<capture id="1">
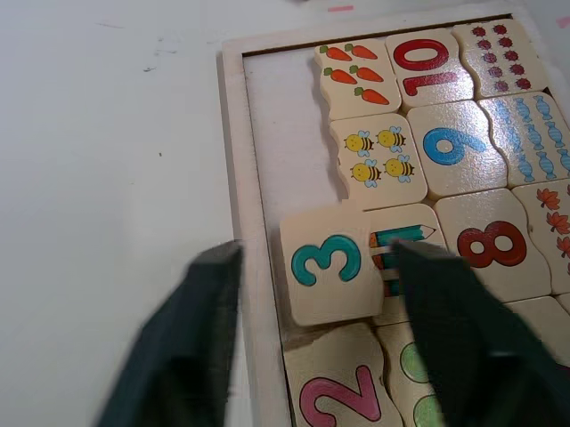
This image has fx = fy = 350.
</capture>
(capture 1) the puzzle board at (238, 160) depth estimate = 127mm
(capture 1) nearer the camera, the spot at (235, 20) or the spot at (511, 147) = The spot at (511, 147)
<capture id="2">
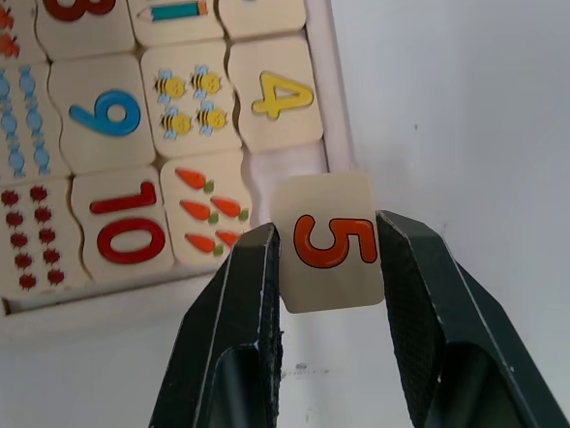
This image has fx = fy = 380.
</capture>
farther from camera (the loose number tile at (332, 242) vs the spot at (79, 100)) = The spot at (79, 100)
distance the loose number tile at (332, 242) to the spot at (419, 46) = 83mm
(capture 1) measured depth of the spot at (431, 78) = 133mm
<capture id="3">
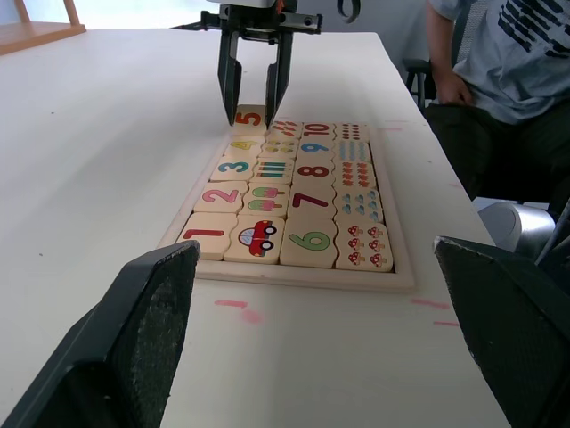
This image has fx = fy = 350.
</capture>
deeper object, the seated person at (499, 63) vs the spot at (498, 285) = The seated person at (499, 63)
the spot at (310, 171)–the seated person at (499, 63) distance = 873mm
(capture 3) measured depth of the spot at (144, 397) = 64mm
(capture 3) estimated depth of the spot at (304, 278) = 167mm
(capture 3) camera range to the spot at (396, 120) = 338mm
